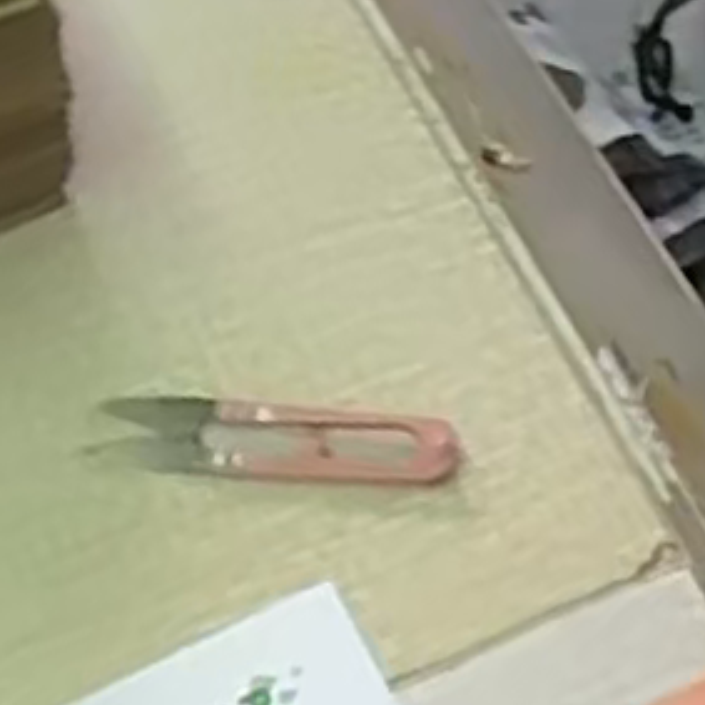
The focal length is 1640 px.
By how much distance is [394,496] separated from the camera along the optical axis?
47.0 cm

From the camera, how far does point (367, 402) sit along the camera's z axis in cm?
48.6

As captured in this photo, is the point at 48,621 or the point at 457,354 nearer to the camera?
the point at 48,621

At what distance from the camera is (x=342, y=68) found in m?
0.56

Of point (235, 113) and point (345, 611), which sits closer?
point (345, 611)

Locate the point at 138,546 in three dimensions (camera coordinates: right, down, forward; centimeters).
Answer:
(-5.9, 5.3, 46.2)

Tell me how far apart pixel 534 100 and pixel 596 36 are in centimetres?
116.5

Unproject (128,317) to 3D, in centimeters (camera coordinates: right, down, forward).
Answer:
(-6.8, -1.1, 50.0)

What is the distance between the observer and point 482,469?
0.48 meters

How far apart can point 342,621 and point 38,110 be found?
0.567 feet

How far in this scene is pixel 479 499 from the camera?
475 mm

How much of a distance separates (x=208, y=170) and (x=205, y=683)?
173 mm

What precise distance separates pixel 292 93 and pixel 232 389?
0.12 m

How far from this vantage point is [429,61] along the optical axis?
1.828 ft

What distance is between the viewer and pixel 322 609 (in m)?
0.45

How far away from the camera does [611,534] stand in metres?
0.47

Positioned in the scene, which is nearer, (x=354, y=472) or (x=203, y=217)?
(x=354, y=472)

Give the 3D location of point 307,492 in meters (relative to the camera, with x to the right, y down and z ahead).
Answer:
(-0.012, 0.039, 0.470)

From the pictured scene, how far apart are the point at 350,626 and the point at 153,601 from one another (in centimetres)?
5.4

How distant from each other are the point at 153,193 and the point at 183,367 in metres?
0.07

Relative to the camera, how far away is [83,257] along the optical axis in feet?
1.68
